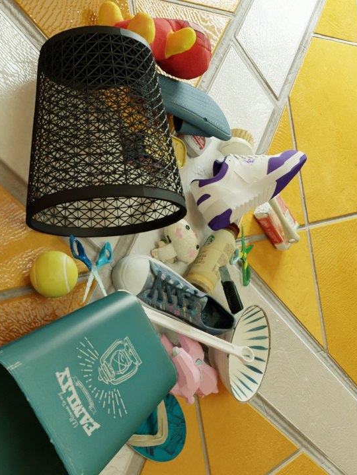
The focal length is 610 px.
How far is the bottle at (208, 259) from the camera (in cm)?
111.2
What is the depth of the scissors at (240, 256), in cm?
119.6
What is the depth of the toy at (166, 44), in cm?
101.6
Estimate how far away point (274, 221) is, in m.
1.278
